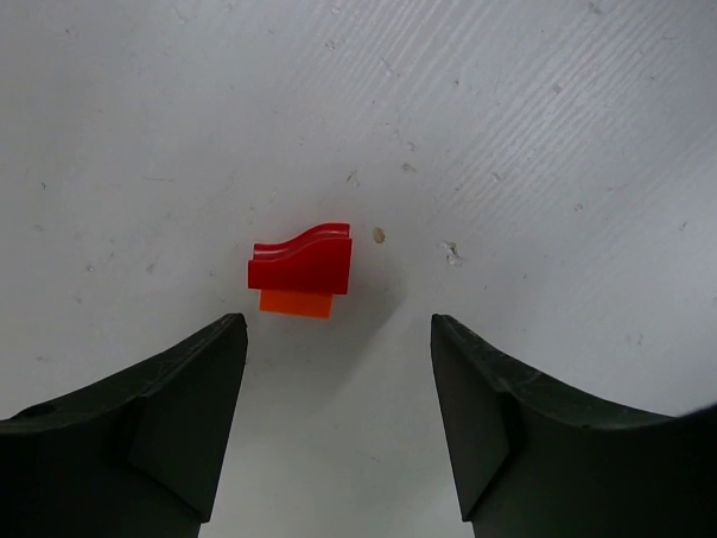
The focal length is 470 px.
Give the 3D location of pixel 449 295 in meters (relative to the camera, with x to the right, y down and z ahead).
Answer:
(0.033, 0.010, 0.169)

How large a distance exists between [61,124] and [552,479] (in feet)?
0.508

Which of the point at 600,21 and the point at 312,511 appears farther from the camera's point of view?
the point at 312,511

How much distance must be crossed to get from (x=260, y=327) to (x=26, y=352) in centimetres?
8.6

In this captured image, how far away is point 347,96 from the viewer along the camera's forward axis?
0.459 ft

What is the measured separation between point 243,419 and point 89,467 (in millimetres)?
126

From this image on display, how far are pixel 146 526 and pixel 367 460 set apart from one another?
0.426 feet

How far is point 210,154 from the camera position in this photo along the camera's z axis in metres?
0.144

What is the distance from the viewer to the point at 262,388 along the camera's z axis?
0.591 feet

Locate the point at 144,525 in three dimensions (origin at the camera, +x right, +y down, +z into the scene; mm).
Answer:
(-38, 45, 80)

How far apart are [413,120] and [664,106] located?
0.265 ft

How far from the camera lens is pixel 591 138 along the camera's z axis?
15.0 cm

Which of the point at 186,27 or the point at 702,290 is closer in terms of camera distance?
the point at 186,27

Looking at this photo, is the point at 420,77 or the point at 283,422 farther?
the point at 283,422

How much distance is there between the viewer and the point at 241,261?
15.9cm

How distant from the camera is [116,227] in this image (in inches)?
5.93

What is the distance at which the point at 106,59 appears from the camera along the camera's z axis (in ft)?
0.431

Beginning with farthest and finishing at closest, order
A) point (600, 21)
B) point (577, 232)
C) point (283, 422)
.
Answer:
point (283, 422)
point (577, 232)
point (600, 21)

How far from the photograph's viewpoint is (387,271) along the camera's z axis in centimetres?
16.4

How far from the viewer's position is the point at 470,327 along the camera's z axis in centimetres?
17.6

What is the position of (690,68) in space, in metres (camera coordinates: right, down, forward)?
(0.103, -0.062, 0.144)

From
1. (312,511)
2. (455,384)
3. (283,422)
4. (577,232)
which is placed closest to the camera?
(455,384)

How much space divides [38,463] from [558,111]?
15.5cm
